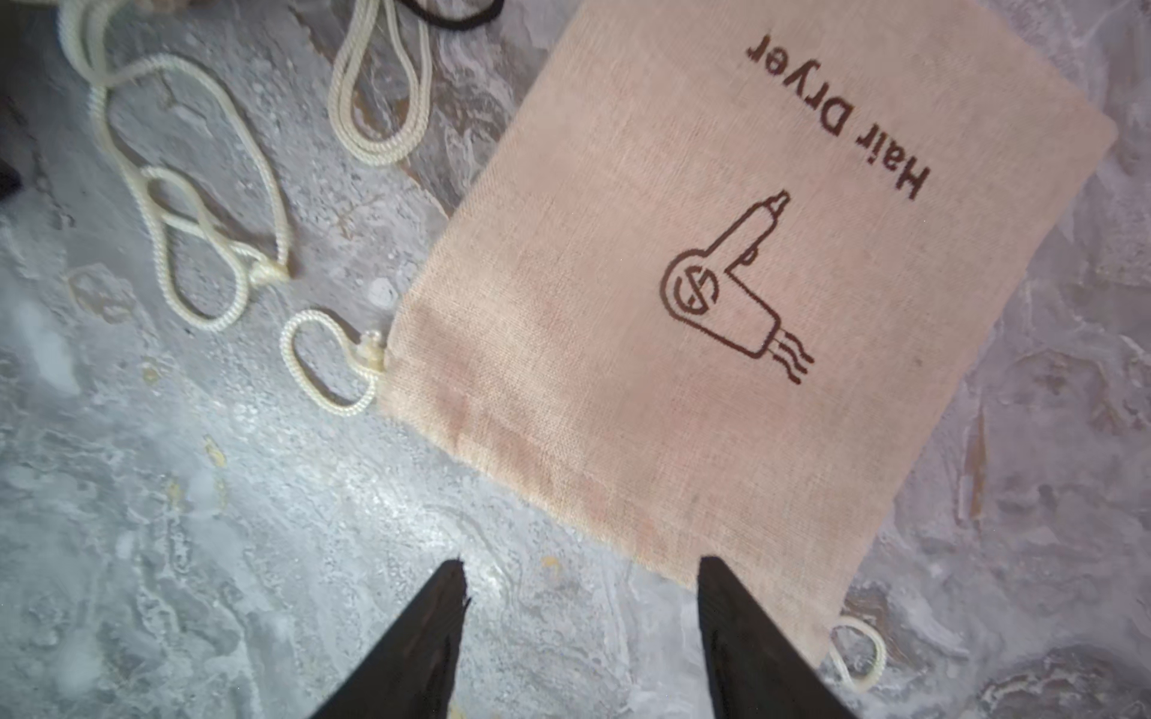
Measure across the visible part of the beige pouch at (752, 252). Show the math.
Actual size ≈ 21.2 cm
Endpoints: (515, 118), (963, 372)
Size in the image = √((963 − 515)² + (372 − 118)²) = 515 px
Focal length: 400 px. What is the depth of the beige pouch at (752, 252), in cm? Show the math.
Depth = focal length × actual size ÷ size in the image = 400 × 21.2 ÷ 515 = 16.5 cm
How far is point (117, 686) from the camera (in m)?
0.153
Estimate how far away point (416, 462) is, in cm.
15.7
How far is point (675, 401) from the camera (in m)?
0.164
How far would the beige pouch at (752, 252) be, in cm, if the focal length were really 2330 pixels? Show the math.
Depth = focal length × actual size ÷ size in the image = 2330 × 21.2 ÷ 515 = 95.9 cm
